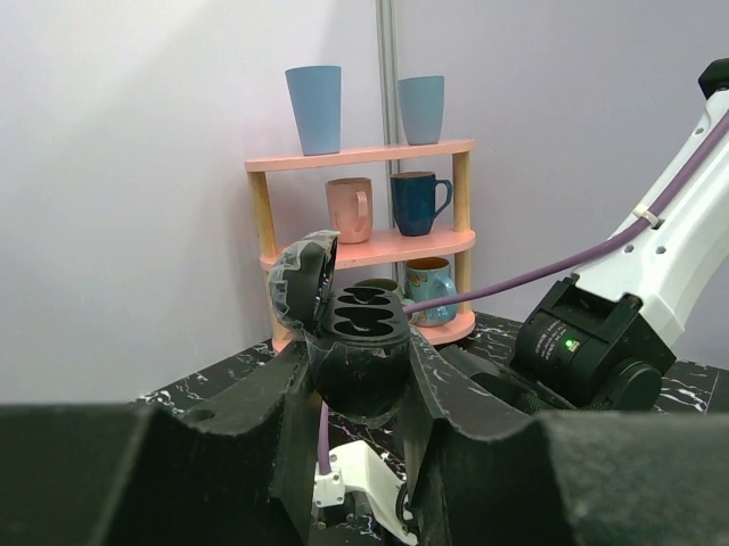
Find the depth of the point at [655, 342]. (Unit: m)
That's 0.266 m.
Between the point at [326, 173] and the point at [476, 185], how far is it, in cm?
About 32.2 cm apart.
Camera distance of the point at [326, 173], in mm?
Roughly 950 mm.
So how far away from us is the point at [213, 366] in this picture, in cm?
The camera is 81.9 cm from the point at [213, 366].
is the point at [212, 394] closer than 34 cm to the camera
no
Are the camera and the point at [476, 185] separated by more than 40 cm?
yes
